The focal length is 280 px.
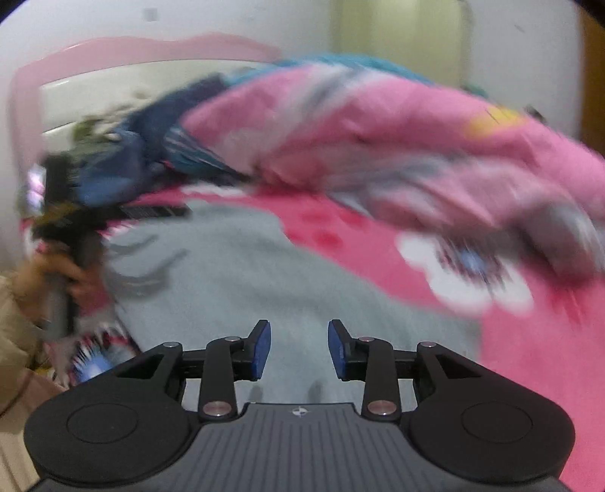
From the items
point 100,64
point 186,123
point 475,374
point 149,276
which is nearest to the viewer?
point 475,374

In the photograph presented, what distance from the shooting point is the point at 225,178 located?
2.208ft

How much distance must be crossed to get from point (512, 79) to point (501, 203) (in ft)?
6.923

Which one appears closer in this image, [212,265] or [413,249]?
[212,265]

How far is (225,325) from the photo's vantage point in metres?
0.252

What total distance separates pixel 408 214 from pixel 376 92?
23.1cm

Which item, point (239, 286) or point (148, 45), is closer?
point (239, 286)

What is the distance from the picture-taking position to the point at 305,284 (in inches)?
10.90

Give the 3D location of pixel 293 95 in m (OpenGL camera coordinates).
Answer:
(-0.013, 0.310, -0.474)

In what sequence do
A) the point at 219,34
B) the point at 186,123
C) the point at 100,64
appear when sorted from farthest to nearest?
the point at 219,34
the point at 100,64
the point at 186,123

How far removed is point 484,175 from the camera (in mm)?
389

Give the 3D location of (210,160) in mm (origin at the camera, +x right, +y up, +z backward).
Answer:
(-208, 232, -610)

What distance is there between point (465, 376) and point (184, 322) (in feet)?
0.813

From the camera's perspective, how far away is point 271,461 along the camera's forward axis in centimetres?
4.3

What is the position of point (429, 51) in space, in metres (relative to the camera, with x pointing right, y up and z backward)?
(0.914, 1.474, -1.444)

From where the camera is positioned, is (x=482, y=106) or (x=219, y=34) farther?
(x=219, y=34)

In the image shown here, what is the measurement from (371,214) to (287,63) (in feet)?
1.599

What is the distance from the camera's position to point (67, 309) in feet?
0.684

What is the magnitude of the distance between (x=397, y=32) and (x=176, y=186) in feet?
6.455

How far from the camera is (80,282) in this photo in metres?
0.215

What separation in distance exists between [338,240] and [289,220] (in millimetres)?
98

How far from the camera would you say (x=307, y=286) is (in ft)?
0.900

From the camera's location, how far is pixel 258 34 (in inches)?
49.76
